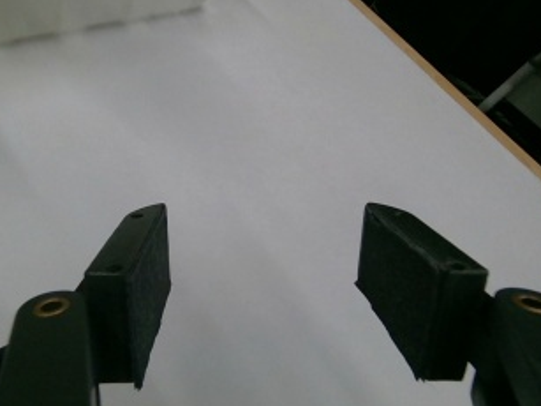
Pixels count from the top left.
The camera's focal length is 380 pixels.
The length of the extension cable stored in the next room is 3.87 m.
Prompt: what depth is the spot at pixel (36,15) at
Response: approximately 20.8 cm

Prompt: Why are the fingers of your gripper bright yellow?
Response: They aren't yellow; the gripper fingers are black.

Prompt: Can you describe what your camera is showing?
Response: Two dark gripper fingers are held over a plain, pale surface with a tan edge, with a dark area beyond it and a whitish object at the upper left.

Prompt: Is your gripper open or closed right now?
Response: The gripper is open.

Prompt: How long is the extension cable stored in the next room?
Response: The extension cable is 3.87 m long.

